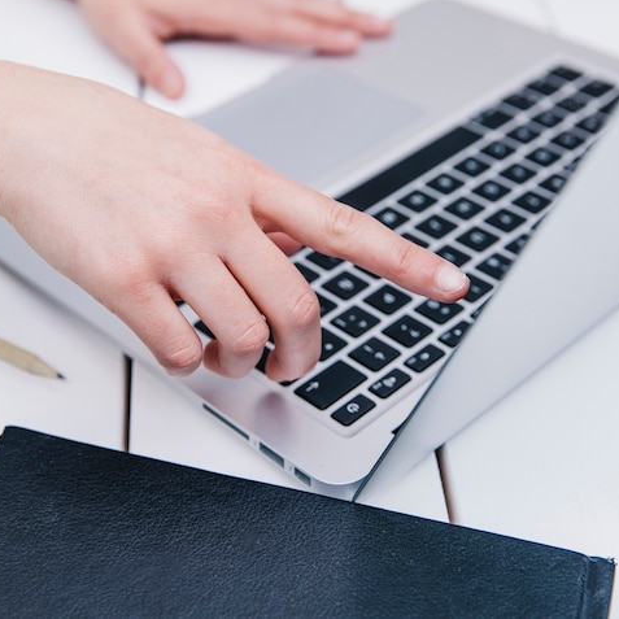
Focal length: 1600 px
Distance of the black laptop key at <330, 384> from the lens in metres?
roughly 0.555 m
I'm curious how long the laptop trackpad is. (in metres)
roughly 0.100 m
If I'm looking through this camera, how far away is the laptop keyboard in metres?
roughly 0.630 m
